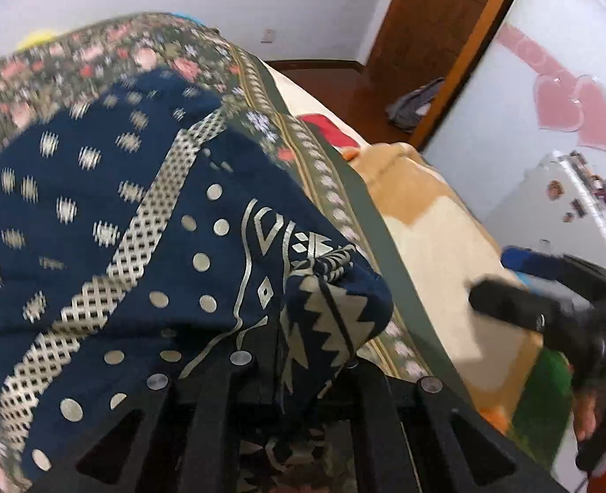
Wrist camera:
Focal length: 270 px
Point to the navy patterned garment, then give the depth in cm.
column 130, row 238, 10.5 centimeters
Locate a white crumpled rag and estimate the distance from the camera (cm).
not visible
